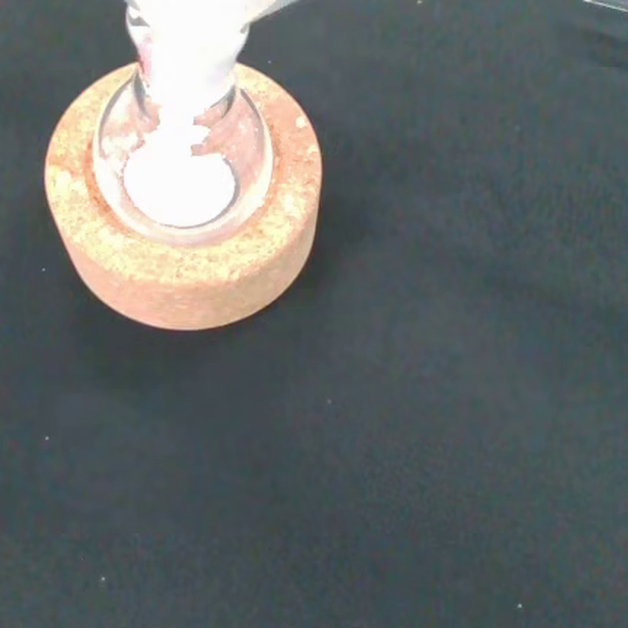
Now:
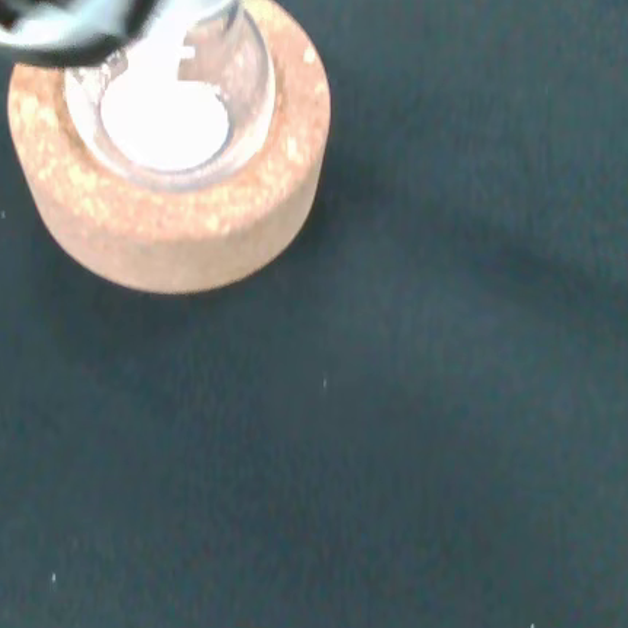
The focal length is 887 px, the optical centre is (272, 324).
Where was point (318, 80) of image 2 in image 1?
[309, 142]
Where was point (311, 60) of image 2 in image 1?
[302, 125]
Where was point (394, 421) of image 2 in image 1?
[392, 433]
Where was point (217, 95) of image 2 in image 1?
[224, 159]
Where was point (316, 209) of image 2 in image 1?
[315, 251]
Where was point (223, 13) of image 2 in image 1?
[224, 100]
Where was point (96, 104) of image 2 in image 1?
[120, 175]
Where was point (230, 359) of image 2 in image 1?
[246, 385]
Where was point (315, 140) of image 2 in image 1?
[309, 194]
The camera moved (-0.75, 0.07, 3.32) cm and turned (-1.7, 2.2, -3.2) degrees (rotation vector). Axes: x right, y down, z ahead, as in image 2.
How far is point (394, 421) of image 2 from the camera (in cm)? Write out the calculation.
In image 1: (392, 433)
Lens distortion: small
With the camera's turn undone = (392, 433) rotated by (1.7, -2.2, 3.2) degrees = (352, 411)
Shift in x = 352 - 394 = -42 px
Pixels from centre = 352 - 272 = 80 px
Depth = (focal length · move right - pixels from centre · move ahead) / shift = (887 · (-0.75) - 80 · 3.32) / (-42) = (-665.25 - 265.6) / (-42) = -930.85 / (-42) = 22.2 cm
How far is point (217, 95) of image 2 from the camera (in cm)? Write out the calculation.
In image 1: (224, 159)
Lens distortion: small
With the camera's turn undone = (224, 159) rotated by (1.7, -2.2, 3.2) degrees = (199, 128)
Shift in y = 128 - 95 = 33 px
Pixels from centre = 128 - 324 = -196 px
Depth = (focal length · move down - pixels from centre · move ahead) / shift = (887 · 0.07 - (-196) · 3.32) / 33 = (62.09 - (-650.72)) / 33 = 712.81 / 33 = 21.6 cm
